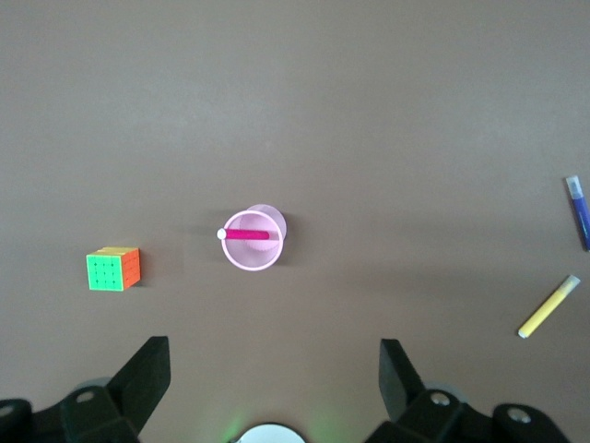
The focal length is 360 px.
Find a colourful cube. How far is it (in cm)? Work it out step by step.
Position in the image: (113, 267)
Endpoints: (113, 247), (113, 290)
Apparent size = 290 − 247 = 43 px
Physical size ≈ 7.3 cm
Distance = focal length × physical size / apparent size = 360 × 7.3 / 43 = 61.1 cm
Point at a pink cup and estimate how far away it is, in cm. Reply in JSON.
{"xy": [249, 254], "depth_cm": 58.2}
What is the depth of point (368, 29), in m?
0.55
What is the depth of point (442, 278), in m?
0.61
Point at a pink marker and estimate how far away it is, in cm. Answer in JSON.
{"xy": [224, 234], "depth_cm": 50.7}
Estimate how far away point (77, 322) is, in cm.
68.1
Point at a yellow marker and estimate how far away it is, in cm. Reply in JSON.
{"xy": [572, 281], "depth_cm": 58.6}
